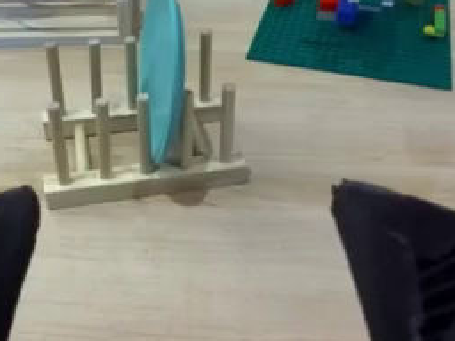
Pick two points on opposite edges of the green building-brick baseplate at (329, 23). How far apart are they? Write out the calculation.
Actual span: about 15.9 cm
Edges: (264, 14), (451, 42)
Apparent span = sqrt((451 - 264)^2 + (42 - 14)^2) = 189 px
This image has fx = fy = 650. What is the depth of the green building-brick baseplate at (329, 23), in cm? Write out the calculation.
Depth = focal length * actual span / apparent span = 650 * 15.9 / 189 = 54.7 cm
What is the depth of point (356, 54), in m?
0.535
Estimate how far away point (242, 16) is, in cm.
58.8
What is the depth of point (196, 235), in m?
0.384
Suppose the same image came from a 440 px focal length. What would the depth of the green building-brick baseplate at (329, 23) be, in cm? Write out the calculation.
Depth = focal length * actual span / apparent span = 440 * 15.9 / 189 = 37.0 cm
